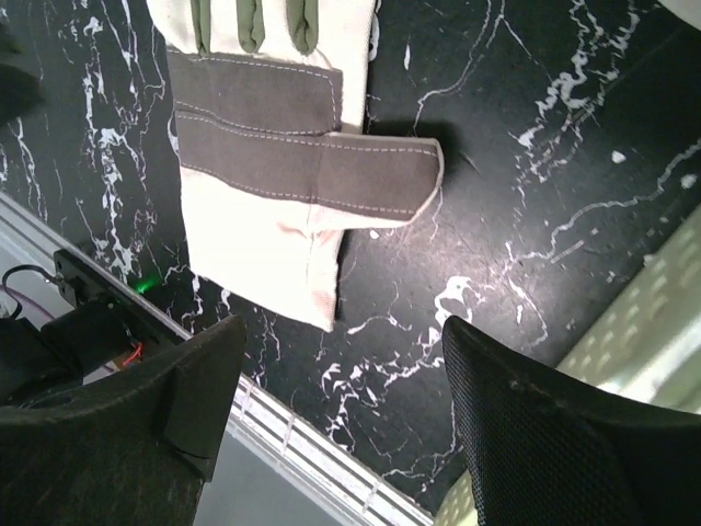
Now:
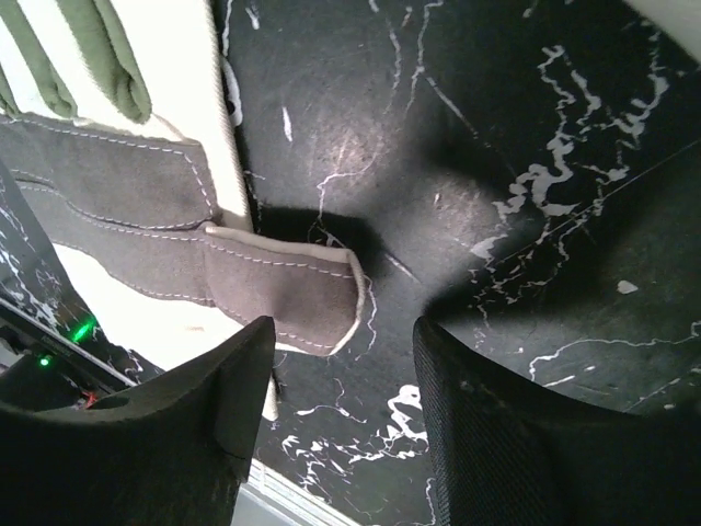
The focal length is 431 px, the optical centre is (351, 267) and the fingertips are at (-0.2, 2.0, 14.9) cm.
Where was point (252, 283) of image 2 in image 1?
[359, 168]
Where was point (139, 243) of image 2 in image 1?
[273, 147]
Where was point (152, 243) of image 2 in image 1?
[284, 146]
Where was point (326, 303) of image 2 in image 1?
[416, 172]
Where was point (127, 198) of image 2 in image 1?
[277, 110]
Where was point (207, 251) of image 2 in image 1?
[326, 151]
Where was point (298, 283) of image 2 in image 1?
[396, 163]
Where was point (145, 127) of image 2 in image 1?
[307, 58]
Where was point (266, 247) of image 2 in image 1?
[377, 139]
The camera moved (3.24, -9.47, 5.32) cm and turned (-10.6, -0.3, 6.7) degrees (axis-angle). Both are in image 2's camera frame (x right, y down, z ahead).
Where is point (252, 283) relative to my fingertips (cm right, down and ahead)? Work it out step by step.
Match in image 1: (359, 168)
Lens distortion: small
With the camera's turn undone = (359, 168) rotated by (10.6, 0.3, -6.7) degrees = (345, 79)
Parallax in y = 79 - 283 = -204 px
Pixels from centre = 79 - 267 = -188 px
Depth = (focal length · move down - pixels from centre · move ahead) / parallax = (431 · (-9.47) - (-188) · 5.32) / (-204) = (-4081.57 - (-1000.16)) / (-204) = -3081.41 / (-204) = 15.1 cm
Right of the camera = (x - centre x) · depth / focal length = (252 - 351) · 15.1 / 431 = -3.5 cm
Down from the camera = (y - centre y) · depth / focal length = (283 - 267) · 15.1 / 431 = 0.6 cm
Offset = (right, down, depth) - fingertips = (-3.5, 0.6, 15.1) - (-0.2, 2.0, 14.9) = (-3.3, -1.4, 0.2) cm
If I closed now, would that point be between the fingertips? maybe
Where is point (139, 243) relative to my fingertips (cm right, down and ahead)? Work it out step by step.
Match in image 1: (273, 147)
Lens distortion: small
With the camera's turn undone = (273, 147) rotated by (10.6, 0.3, -6.7) degrees = (251, 67)
Parallax in y = 67 - 243 = -176 px
Pixels from centre = 67 - 267 = -200 px
Depth = (focal length · move down - pixels from centre · move ahead) / parallax = (431 · (-9.47) - (-200) · 5.32) / (-176) = (-4081.57 - (-1064)) / (-176) = -3017.57 / (-176) = 17.1 cm
Right of the camera = (x - centre x) · depth / focal length = (139 - 351) · 17.1 / 431 = -8.4 cm
Down from the camera = (y - centre y) · depth / focal length = (243 - 267) · 17.1 / 431 = -1.0 cm
Offset = (right, down, depth) - fingertips = (-8.4, -1.0, 17.1) - (-0.2, 2.0, 14.9) = (-8.2, -3.0, 2.2) cm
If I closed now, would that point be between the fingertips? no
